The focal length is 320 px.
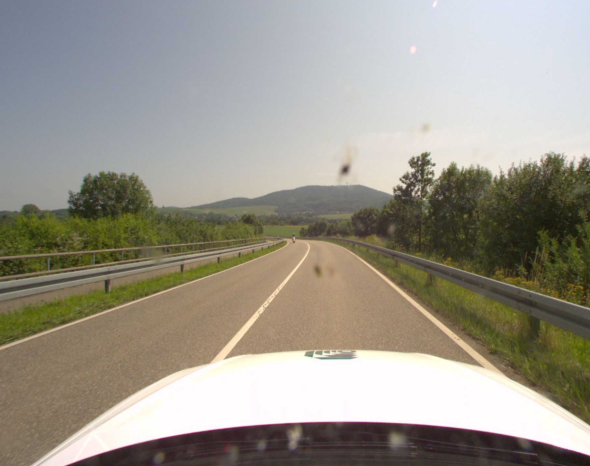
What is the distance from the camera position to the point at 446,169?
17978mm

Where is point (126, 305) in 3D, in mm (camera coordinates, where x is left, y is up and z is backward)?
(3549, -1532, -7191)

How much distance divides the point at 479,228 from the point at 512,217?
1.38 m

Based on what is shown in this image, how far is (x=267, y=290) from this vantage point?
8.48 meters

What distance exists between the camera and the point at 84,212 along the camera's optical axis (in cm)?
2018

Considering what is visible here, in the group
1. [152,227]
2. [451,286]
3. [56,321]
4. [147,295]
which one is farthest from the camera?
[152,227]

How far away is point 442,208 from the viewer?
671 inches

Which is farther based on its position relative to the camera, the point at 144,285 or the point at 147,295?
the point at 144,285

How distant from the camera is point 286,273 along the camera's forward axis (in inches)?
463

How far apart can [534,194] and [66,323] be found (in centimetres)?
1160

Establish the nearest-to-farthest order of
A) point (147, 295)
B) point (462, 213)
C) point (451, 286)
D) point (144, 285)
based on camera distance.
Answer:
point (451, 286) → point (147, 295) → point (144, 285) → point (462, 213)

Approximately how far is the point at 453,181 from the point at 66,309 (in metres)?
18.2

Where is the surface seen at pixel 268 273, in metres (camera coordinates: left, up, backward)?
(0.94, -1.52, -12.09)

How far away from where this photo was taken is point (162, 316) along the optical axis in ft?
20.0

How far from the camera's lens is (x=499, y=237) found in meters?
9.21

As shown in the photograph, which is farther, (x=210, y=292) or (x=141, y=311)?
(x=210, y=292)

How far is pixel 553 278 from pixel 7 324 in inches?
397

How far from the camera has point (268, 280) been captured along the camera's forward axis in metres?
10.1

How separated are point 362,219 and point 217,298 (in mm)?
41289

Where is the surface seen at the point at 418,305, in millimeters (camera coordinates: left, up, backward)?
(-2439, -1407, -5986)

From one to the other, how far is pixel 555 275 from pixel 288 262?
11727mm

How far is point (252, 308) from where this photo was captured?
6466 millimetres

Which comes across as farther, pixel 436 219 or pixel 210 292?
pixel 436 219
